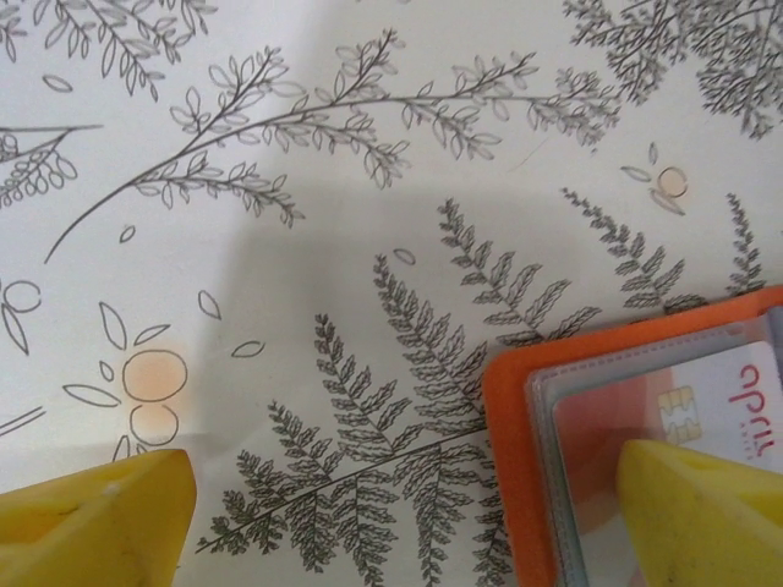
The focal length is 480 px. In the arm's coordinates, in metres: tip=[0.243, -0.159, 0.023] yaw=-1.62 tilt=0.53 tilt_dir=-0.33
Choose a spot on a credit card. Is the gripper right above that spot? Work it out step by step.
Credit card: at (722, 398)
Going straight down, the gripper lands at: (396, 453)
Error right in the picture ≈ 0.073 m
Error up in the picture ≈ 0.011 m
Picture right, in the arm's axes = (cos(yaw), sin(yaw)) = (cos(-1.62), sin(-1.62)) = (-0.049, -0.999)
Picture up, in the arm's axes = (-sin(yaw), cos(yaw)) = (0.999, -0.049)
Move = error right × picture right + error up × picture up = 0.073 × (-0.049, -0.999) + 0.011 × (0.999, -0.049) = (0.007, -0.073) m
New position = tip + move = (0.243, -0.159) + (0.007, -0.073) = (0.250, -0.232) m
Distance to move = √(0.007² + (-0.073)²) = 0.073 m
Lined up (within 0.02 m)? 0.073 ≥ 0.02, so no
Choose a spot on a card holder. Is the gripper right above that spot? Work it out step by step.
Card holder: at (514, 428)
Going straight down, the gripper lands at: (396, 453)
Error right in the picture ≈ 0.025 m
Error up in the picture ≈ 0.006 m
Picture right, in the arm's axes = (cos(yaw), sin(yaw)) = (cos(-1.62), sin(-1.62)) = (-0.049, -0.999)
Picture up, in the arm's axes = (-sin(yaw), cos(yaw)) = (0.999, -0.049)
Move = error right × picture right + error up × picture up = 0.025 × (-0.049, -0.999) + 0.006 × (0.999, -0.049) = (0.005, -0.025) m
New position = tip + move = (0.243, -0.159) + (0.005, -0.025) = (0.248, -0.184) m
Distance to move = √(0.005² + (-0.025)²) = 0.025 m
Lined up (within 0.02 m)? 0.025 ≥ 0.02, so no
